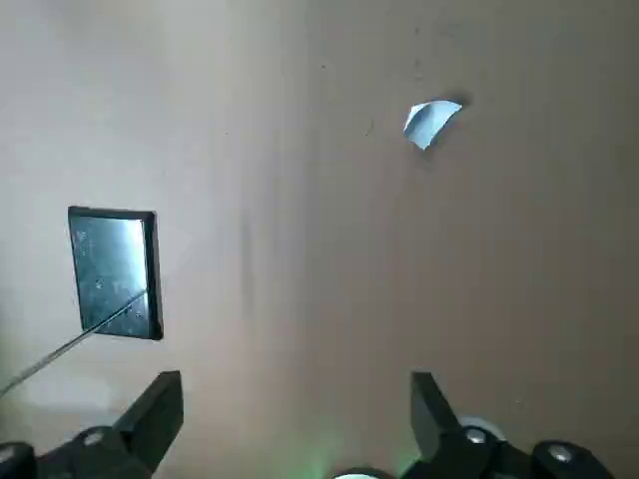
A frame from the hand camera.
Find the depth of the surface at (289, 297). Use a full sentence.
The depth of the surface at (289, 297) is 58.1 cm.
Work out how far the surface at (296, 79) is from the camera's viewpoint. Use a full sentence.
The distance between the camera and the surface at (296, 79) comes out to 49.9 cm.
Give the 3D distance separating the surface at (311, 149) and the surface at (289, 297). Use a full sentence.
Taking depth into account, the surface at (311, 149) and the surface at (289, 297) are 22.0 cm apart.
